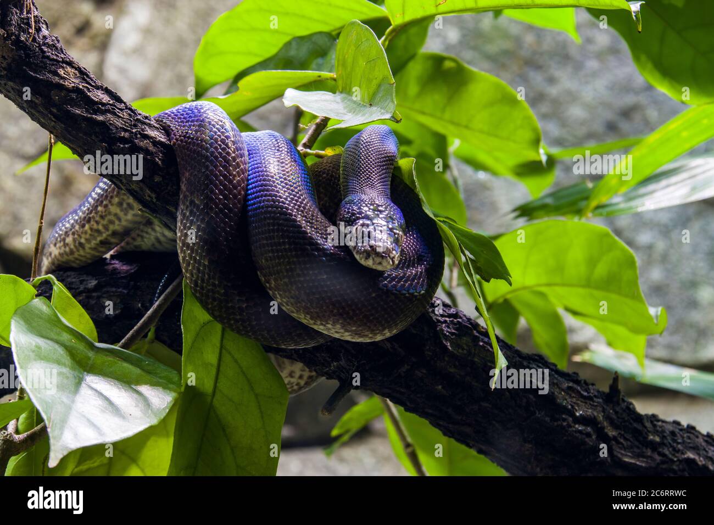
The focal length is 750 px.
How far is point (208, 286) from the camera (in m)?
0.525
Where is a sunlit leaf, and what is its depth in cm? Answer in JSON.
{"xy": [577, 272], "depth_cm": 70.4}
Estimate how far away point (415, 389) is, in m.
0.610
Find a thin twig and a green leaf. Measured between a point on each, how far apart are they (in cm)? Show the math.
Thin twig: at (42, 210), depth ≈ 57.1 cm
Green leaf: at (456, 253), depth ≈ 52.4 cm
Offset across the image ≈ 30.9 cm
Depth offset = 57.1 - 52.4 = 4.7 cm
Total distance = sqrt(offset across the image^2 + depth offset^2) = sqrt(30.9^2 + 4.7^2) = 31.3 cm
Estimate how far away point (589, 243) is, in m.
0.685
